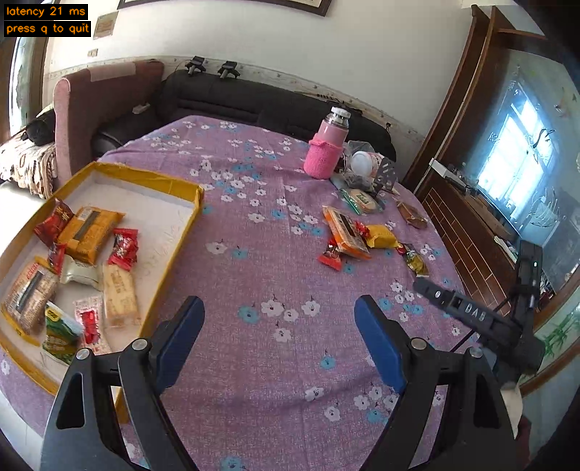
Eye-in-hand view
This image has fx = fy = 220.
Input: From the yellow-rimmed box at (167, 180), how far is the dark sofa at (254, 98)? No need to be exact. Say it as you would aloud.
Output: One thousand three hundred twenty-nine millimetres
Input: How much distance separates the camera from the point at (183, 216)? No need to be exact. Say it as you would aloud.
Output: Three hundred eleven millimetres
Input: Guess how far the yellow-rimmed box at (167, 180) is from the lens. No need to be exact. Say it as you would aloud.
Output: Three hundred six millimetres
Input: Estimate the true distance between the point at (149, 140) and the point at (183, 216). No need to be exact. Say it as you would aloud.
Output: Two hundred ninety-seven millimetres
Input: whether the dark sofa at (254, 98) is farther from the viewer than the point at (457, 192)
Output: Yes
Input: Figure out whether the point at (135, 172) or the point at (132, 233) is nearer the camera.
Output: The point at (132, 233)
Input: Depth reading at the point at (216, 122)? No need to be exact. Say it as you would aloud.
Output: Six hundred sixty-five millimetres
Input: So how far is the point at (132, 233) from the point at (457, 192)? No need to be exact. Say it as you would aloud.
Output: One thousand four hundred twenty-nine millimetres
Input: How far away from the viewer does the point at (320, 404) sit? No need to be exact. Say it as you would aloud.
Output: One hundred seventy-seven millimetres
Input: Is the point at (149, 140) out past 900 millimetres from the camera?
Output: No
